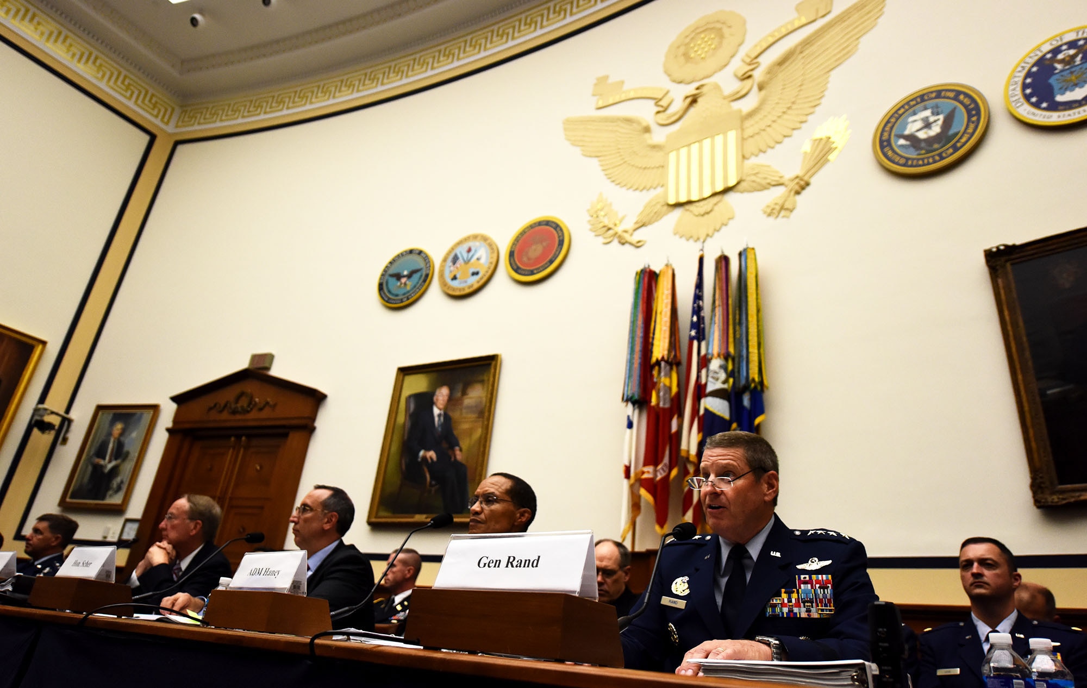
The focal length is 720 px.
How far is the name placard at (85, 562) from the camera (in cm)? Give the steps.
Opposite edges: (56, 573), (114, 579)
True size across the line of sight ≈ 22.8 cm
Size in pixels = sqrt((114 - 56)^2 + (579 - 573)^2) = 58 px
Depth = focal length * true size / size in pixels = 720 * 22.8 / 58 = 283.0 cm
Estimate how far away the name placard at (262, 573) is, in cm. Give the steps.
Opposite edges: (229, 583), (306, 590)
True size across the line of sight ≈ 24.6 cm
Size in pixels = sqrt((306 - 229)^2 + (590 - 583)^2) = 77 px
Depth = focal length * true size / size in pixels = 720 * 24.6 / 77 = 230.0 cm
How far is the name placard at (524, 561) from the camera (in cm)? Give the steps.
Opposite edges: (444, 554), (595, 565)
True size across the line of sight ≈ 33.6 cm
Size in pixels = sqrt((595 - 444)^2 + (565 - 554)^2) = 151 px
Depth = focal length * true size / size in pixels = 720 * 33.6 / 151 = 160.2 cm
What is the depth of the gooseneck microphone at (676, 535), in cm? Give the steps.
Opposite edges: (690, 522), (618, 628)
True size across the line of sight ≈ 35.0 cm
Size in pixels = sqrt((690 - 618)^2 + (628 - 522)^2) = 128 px
Depth = focal length * true size / size in pixels = 720 * 35.0 / 128 = 196.9 cm
